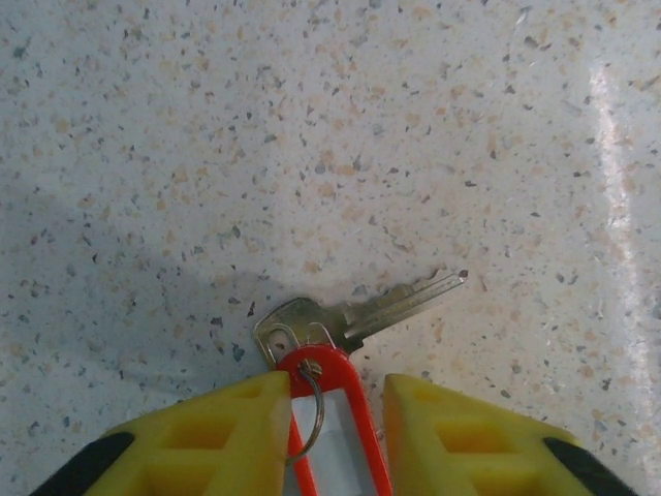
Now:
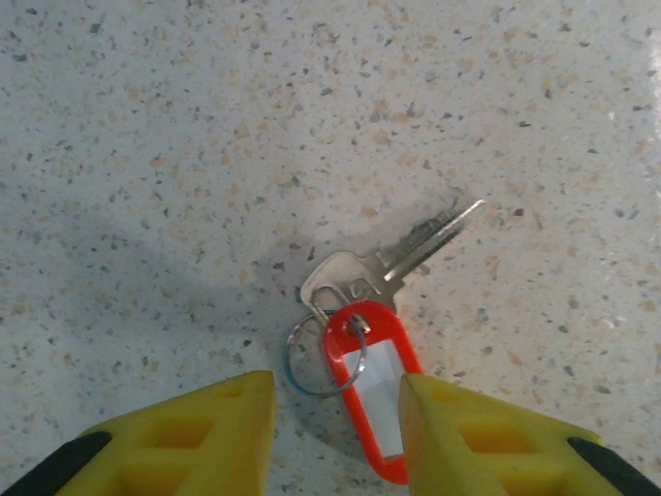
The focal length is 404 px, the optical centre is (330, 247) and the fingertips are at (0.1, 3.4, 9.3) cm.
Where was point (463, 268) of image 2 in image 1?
[408, 329]
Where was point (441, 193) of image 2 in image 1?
[386, 251]
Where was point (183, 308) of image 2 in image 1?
[111, 364]
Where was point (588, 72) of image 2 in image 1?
[531, 135]
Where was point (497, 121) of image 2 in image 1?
[443, 179]
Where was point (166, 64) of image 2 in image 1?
[99, 97]
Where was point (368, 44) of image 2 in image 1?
[314, 92]
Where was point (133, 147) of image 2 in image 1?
[59, 185]
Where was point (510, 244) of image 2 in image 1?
[455, 306]
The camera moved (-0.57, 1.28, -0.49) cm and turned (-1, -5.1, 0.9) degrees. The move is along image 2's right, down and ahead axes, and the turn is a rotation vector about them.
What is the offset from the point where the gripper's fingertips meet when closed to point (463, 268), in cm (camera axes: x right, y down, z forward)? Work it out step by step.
Same point in image 1: (408, 329)
Lens distortion: small
Without the rotation = (408, 329) rotated by (1, 5.1, -0.9) degrees = (447, 322)
Parallax in y = 322 - 268 = 54 px
Pixels from centre = 322 - 247 = 75 px
Depth = (focal length * move down - pixels from centre * move ahead) / parallax = (404 * 1.28 - 75 * (-0.49)) / 54 = (517.12 - (-36.75)) / 54 = 553.87 / 54 = 10.3 cm
Right of the camera = (x - centre x) * depth / focal length = (463 - 330) * 10.3 / 404 = 3.4 cm
Down from the camera = (y - centre y) * depth / focal length = (268 - 247) * 10.3 / 404 = 0.5 cm
From the fingertips = (right, down, depth) - fingertips = (3.4, 0.5, 10.3) - (0.1, 3.4, 9.3) = (3.3, -2.9, 1.0) cm
Is that point where the fingertips would close? no
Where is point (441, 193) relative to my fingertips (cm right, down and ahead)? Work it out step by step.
Same point in image 1: (386, 251)
Lens distortion: small
Without the rotation = (386, 251) rotated by (1, 5.1, -0.9) degrees = (423, 243)
Parallax in y = 243 - 193 = 50 px
Pixels from centre = 243 - 247 = -4 px
Depth = (focal length * move down - pixels from centre * move ahead) / parallax = (404 * 1.28 - (-4) * (-0.49)) / 50 = (517.12 - 1.96) / 50 = 515.16 / 50 = 10.3 cm
Right of the camera = (x - centre x) * depth / focal length = (441 - 330) * 10.3 / 404 = 2.8 cm
Down from the camera = (y - centre y) * depth / focal length = (193 - 247) * 10.3 / 404 = -1.4 cm
From the fingertips = (right, down, depth) - fingertips = (2.8, -1.4, 10.3) - (0.1, 3.4, 9.3) = (2.7, -4.8, 1.0) cm
Is that point where the fingertips would close? no
